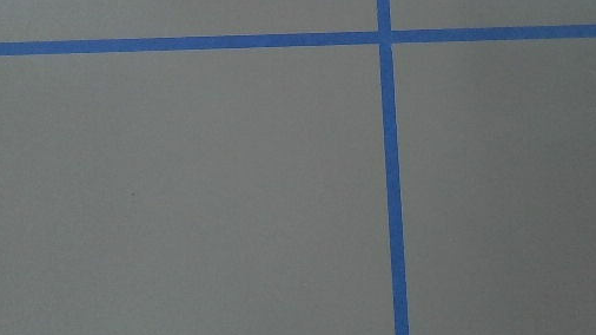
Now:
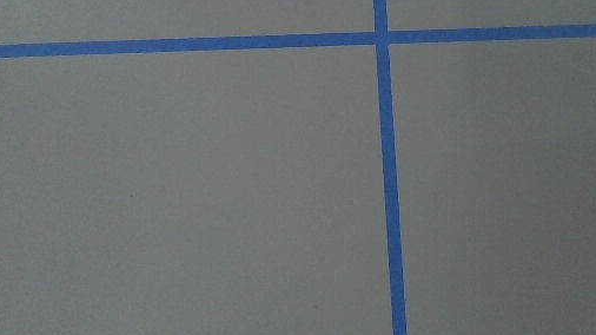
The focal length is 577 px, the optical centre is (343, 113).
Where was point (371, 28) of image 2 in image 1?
[374, 28]
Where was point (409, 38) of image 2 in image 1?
[412, 37]
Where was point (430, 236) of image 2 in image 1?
[432, 236]
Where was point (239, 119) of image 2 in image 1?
[242, 118]
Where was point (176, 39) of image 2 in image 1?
[178, 38]
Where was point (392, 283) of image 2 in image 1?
[395, 283]
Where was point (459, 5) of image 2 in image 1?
[463, 4]
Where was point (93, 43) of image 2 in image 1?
[96, 41]
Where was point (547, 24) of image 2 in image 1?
[550, 24]
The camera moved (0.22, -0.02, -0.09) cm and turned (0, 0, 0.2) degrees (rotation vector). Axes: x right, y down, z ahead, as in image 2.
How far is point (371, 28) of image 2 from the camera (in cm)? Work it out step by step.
In image 1: (374, 28)
Lens distortion: small
With the camera's turn undone = (374, 28) rotated by (0, 0, -0.2) degrees = (374, 28)
Parallax in x = 374 - 371 = 3 px, too small to triangulate
Estimated depth ≈ 42.9 cm
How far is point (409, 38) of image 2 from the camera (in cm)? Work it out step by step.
In image 1: (412, 37)
Lens distortion: small
With the camera's turn undone = (412, 37) rotated by (0, 0, -0.2) degrees = (412, 37)
Parallax in x = 412 - 409 = 3 px, too small to triangulate
Estimated depth ≈ 42.9 cm
